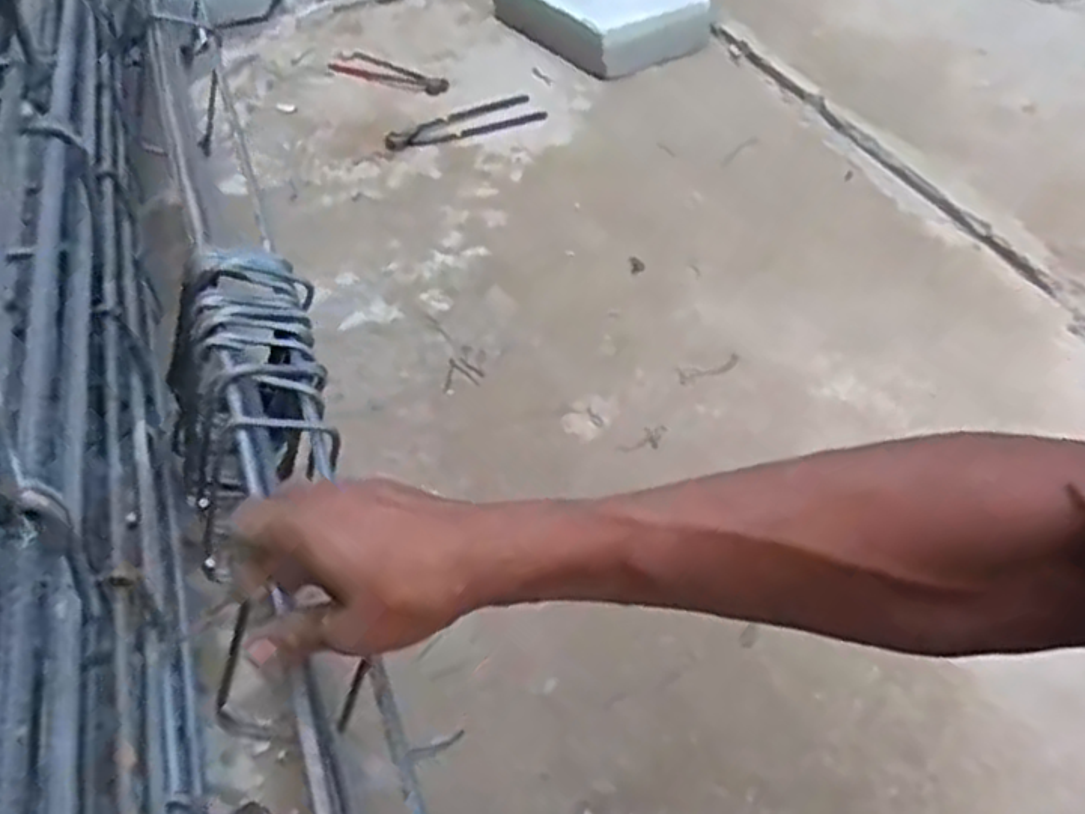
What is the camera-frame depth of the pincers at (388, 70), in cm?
145.8
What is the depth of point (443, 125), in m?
1.321
